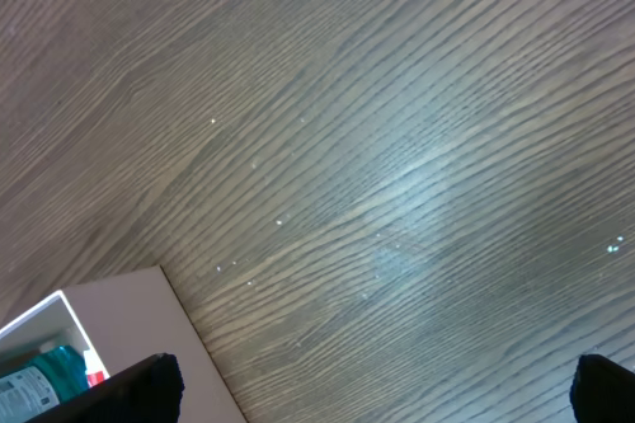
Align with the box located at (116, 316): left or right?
left
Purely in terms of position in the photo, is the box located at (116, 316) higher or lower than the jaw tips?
higher
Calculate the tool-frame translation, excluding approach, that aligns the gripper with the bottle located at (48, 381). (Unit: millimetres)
306 mm to the left; 222 mm down
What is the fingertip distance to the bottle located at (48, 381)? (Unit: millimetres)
435 mm
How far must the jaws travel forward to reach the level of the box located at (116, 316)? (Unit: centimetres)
19.1 cm
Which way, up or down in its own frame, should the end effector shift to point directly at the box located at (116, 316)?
down
